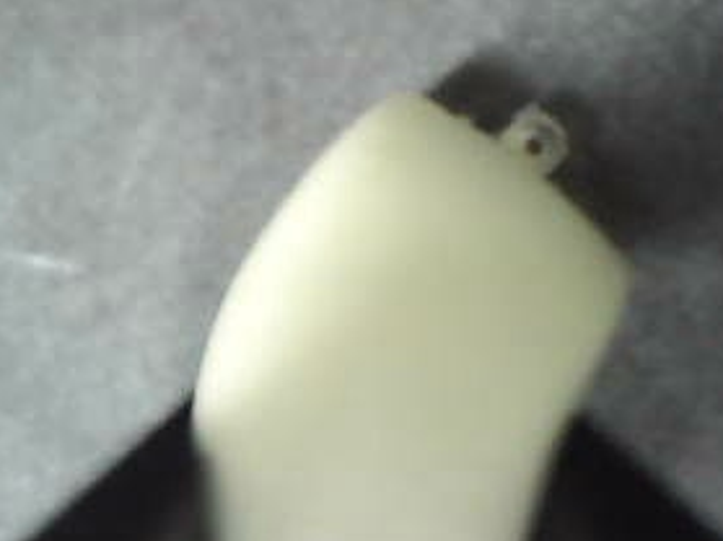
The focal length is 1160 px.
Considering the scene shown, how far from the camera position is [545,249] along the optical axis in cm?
10.3

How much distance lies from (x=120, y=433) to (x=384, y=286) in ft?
0.216

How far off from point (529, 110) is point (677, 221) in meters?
0.020

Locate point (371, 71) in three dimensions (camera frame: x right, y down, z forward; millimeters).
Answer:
(1, -23, 131)

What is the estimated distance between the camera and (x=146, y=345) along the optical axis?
149 mm

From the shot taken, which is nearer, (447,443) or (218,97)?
(447,443)

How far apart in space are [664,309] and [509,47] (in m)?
0.034

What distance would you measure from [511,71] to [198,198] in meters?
0.041

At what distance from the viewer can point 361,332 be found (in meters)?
0.101

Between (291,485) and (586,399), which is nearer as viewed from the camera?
(291,485)

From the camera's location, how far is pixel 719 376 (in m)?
0.130

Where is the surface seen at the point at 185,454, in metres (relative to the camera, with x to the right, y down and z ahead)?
(-0.015, 0.016, 0.105)

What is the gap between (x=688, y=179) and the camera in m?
0.125

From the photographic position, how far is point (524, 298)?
0.102m

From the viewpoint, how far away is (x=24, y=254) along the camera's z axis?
5.92 inches

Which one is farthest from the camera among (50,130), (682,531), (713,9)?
(50,130)

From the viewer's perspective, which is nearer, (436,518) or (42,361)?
(436,518)

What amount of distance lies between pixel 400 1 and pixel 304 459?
5.3 cm

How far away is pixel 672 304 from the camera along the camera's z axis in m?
0.129

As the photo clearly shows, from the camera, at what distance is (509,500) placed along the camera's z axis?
0.336ft

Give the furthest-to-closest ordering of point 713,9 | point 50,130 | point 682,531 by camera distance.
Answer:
point 50,130, point 713,9, point 682,531

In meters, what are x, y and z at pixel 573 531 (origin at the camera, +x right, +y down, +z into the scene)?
(0.017, 0.020, 0.095)

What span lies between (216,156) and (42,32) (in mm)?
26
